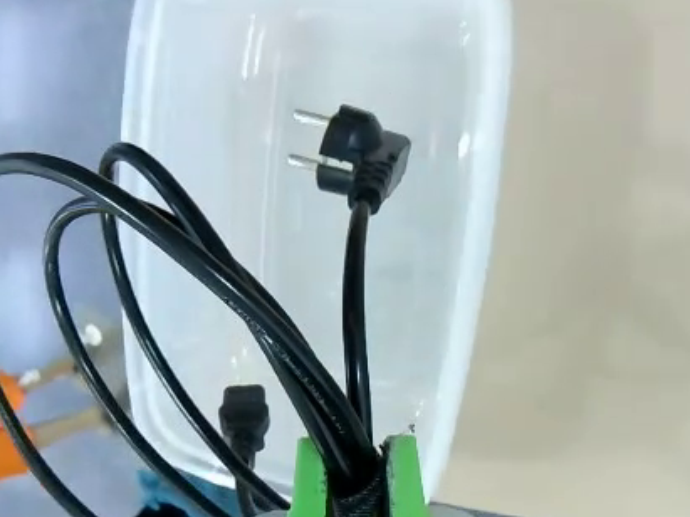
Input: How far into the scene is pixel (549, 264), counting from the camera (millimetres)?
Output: 393 millimetres
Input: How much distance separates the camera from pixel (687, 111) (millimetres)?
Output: 342 millimetres
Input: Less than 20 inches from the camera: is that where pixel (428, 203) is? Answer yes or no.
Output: Yes
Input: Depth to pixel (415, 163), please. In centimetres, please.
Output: 40.1 centimetres
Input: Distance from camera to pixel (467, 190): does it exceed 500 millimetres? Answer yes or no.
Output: No
